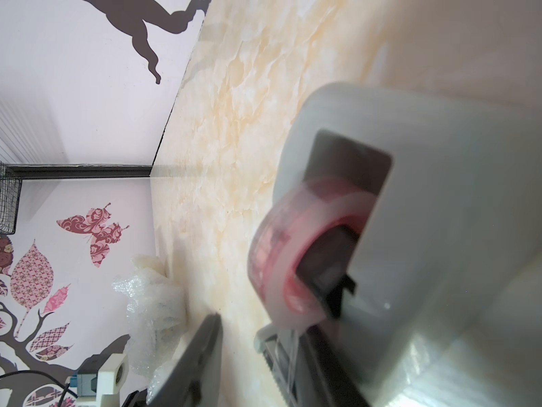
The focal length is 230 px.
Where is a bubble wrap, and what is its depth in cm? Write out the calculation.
Position in the image: (157, 306)
Edge pixels: (128, 324), (185, 315)
Apparent size = √((185 - 128)² + (324 - 315)²) = 58 px
Actual size ≈ 9.3 cm
Depth = focal length · actual size / apparent size = 230 · 9.3 / 58 = 36.9 cm
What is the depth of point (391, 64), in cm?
9.3
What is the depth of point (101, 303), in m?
0.715
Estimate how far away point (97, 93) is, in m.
0.447
